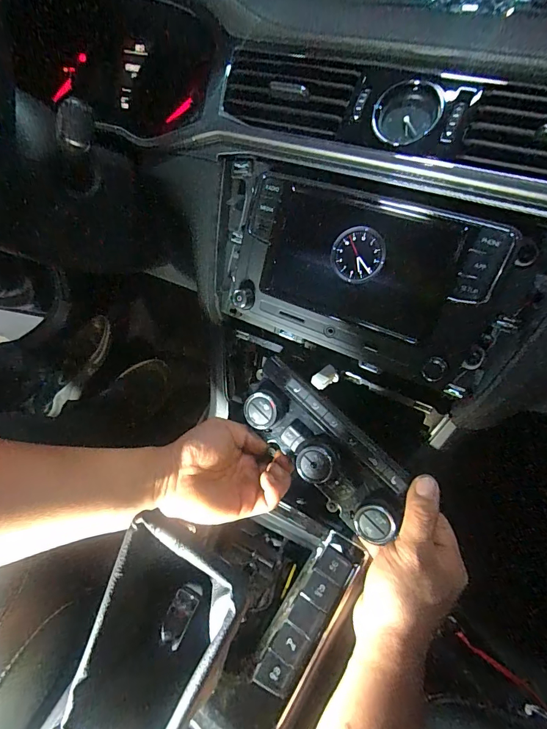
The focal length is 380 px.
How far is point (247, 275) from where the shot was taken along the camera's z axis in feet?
1.17

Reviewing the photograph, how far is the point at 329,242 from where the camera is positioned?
1.067 ft

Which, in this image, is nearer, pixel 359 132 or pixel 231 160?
pixel 359 132

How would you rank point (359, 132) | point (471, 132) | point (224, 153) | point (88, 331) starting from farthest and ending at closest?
point (88, 331)
point (224, 153)
point (359, 132)
point (471, 132)

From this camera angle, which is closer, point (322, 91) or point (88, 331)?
point (322, 91)

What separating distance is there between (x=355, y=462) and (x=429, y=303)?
0.498 feet

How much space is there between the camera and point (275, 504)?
0.36 m

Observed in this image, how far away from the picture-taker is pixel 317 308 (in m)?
0.33

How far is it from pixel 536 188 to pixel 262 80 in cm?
23.7

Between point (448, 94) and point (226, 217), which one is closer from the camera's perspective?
point (448, 94)

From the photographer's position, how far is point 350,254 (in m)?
0.32

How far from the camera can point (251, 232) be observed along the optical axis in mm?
350

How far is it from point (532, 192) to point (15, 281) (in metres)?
1.10

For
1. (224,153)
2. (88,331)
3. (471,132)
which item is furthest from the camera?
(88,331)

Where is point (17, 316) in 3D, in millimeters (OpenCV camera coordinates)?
(-938, -176, 1400)

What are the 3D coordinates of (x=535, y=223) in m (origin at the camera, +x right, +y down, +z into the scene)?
(0.183, -0.099, 0.268)

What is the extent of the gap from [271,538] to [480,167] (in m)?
0.41

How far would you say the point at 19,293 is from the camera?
1.02 m

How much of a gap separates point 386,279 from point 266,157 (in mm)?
153

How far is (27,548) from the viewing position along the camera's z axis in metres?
0.28

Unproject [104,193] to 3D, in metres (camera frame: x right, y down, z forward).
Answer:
(-0.182, -0.183, 0.411)

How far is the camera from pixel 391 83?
0.962 ft

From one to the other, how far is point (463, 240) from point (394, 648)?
0.30 m
